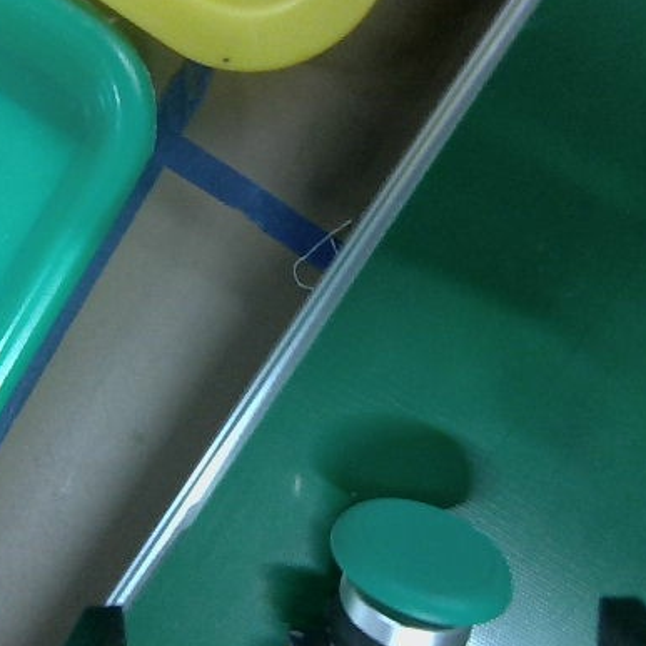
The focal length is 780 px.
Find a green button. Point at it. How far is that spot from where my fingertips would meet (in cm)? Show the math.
Where the fingertips would meet: pixel (356, 618), depth: about 16.0 cm
Green button: pixel (408, 555), depth: about 17.3 cm
Ahead = object depth - fingertip depth = 17.3 - 16.0 = 1.3 cm
Right of the fingertips: about 1.2 cm
Down from the fingertips: about -1.0 cm
Total distance = sqrt(ahead^2 + right^2 + down^2) = sqrt(1.3^2 + 1.2^2 + (-1.0)^2) = 2.0 cm
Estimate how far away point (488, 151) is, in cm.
16.0
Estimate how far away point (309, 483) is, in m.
0.176
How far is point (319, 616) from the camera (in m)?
0.184
